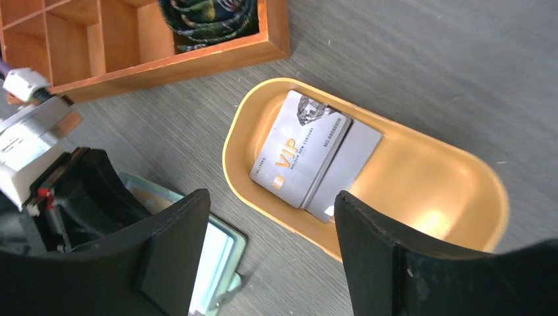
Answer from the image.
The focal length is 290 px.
Compared with the surface at [381, 301], is the surface at [293, 176] closer to the camera? Nope.
Along the camera's optical axis, how much farther is the surface at [170, 103] than the surface at [95, 213]? Report lengths in centimetres. Roughly is fine. Leave out the unit. 8
For the surface at [272, 180] and the surface at [176, 130], whose distance to the camera is larger? surface at [176, 130]
I want to know how far the surface at [477, 54] is from the camera. Report lengths in centimetres. Roughly is fine. Leave out the unit. 20
distance from the surface at [293, 176] to the surface at [381, 301]? Report lengths in centimetres. Roughly is fine. Leave out the unit. 16
